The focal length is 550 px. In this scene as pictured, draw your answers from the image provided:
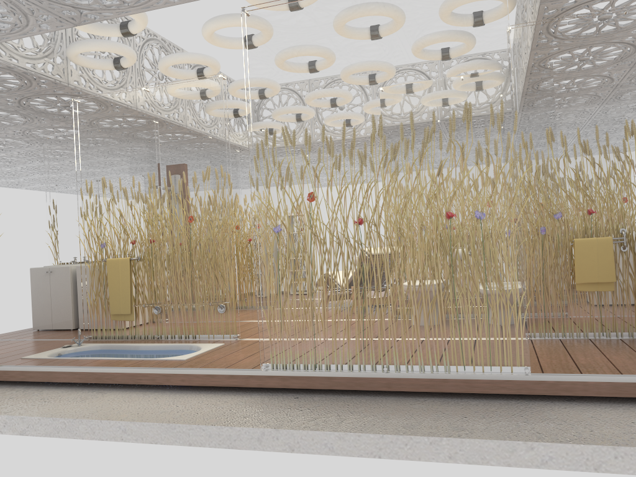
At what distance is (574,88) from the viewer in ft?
14.5

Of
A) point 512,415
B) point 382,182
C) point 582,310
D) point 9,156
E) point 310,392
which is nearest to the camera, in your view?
point 512,415

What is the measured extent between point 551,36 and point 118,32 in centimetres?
390

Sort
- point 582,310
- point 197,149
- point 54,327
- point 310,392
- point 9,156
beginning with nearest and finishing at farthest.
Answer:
point 310,392, point 582,310, point 197,149, point 54,327, point 9,156

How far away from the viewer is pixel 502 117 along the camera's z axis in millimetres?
3414

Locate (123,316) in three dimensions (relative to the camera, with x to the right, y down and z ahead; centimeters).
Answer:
(-200, 80, 569)

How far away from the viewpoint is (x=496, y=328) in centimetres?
343

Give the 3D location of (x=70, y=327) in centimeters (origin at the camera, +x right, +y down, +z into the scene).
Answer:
(-305, 109, 680)

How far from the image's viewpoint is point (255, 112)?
3921 mm

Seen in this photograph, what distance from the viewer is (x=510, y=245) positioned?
11.2ft

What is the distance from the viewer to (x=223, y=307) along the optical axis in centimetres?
538

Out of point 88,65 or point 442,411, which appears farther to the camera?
point 88,65

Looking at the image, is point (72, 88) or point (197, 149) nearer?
point (197, 149)

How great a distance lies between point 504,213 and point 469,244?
0.29 meters

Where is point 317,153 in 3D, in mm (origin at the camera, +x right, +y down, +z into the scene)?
(-2, -582, 3781)

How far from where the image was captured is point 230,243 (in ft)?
17.6

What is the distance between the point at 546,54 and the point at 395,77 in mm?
1672

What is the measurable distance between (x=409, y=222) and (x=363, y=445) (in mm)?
1410

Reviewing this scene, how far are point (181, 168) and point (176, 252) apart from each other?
2.79 ft

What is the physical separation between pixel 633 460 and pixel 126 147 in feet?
16.7

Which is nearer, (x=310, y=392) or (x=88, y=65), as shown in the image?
(x=310, y=392)

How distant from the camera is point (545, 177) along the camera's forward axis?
4.50 m

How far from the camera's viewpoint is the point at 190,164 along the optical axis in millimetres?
5501
